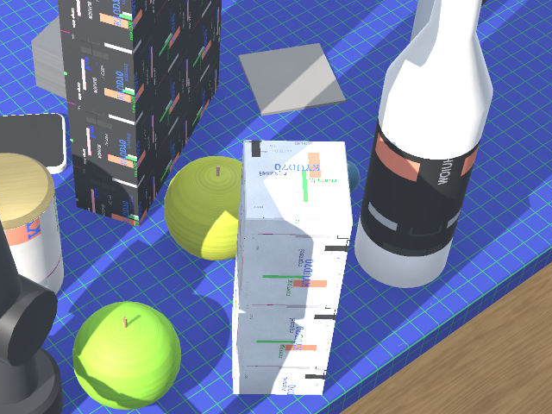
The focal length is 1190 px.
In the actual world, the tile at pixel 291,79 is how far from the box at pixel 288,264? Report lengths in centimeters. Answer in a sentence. distance from the tile at pixel 291,79 to the box at pixel 288,264 is roughly 37.2 centimetres
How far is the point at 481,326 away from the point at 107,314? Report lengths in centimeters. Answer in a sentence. From the point at 481,326 to the point at 107,314 it is 119.8 centimetres.
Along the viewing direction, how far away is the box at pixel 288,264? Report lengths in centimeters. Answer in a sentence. The z-distance from the camera to the box at pixel 288,264 is 76.4 centimetres.
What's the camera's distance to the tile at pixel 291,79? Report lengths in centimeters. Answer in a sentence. From the viewpoint of this photo, the tile at pixel 291,79 is 110.2 centimetres away.
